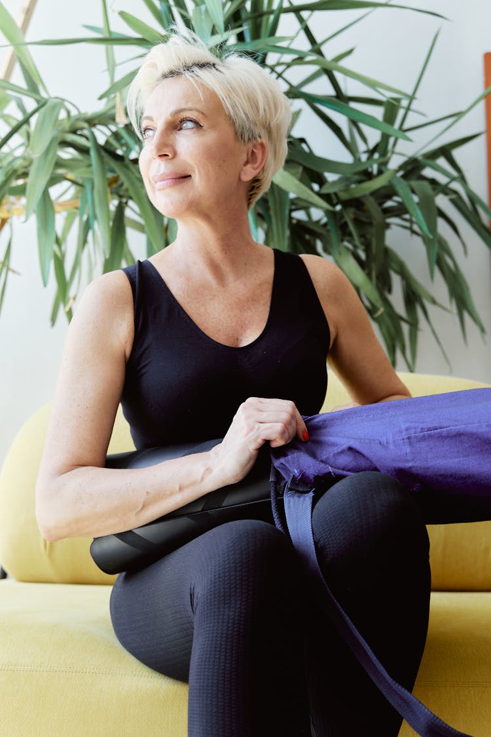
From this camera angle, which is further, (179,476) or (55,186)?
(55,186)

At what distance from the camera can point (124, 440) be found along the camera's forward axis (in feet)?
4.95

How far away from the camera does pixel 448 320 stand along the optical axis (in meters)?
2.33

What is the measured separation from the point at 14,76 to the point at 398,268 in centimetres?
131

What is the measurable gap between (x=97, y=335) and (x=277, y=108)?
47 centimetres

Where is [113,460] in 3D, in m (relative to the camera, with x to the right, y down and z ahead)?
(-0.18, 0.12, 1.05)

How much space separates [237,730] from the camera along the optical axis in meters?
0.70

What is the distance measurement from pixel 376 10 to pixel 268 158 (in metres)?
1.39

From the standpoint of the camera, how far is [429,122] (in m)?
2.01

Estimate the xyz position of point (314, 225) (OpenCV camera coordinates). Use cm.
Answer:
(18, -37, 201)

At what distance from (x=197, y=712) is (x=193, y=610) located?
0.11 m

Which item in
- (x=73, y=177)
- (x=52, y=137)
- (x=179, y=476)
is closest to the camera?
(x=179, y=476)

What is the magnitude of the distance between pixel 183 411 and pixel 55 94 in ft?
5.18

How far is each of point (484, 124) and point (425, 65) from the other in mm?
409

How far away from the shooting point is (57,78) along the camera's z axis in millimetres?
2301

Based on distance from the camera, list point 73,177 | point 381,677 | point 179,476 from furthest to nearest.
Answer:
point 73,177
point 179,476
point 381,677

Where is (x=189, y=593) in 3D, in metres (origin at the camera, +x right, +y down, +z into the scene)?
(-0.06, 0.24, 0.82)

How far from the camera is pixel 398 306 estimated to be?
7.66 feet

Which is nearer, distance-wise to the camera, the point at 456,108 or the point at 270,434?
the point at 270,434

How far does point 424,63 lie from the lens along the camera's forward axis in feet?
7.02

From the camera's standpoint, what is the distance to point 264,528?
804 mm

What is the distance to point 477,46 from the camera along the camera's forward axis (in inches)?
91.2

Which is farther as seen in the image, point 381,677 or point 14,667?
point 14,667
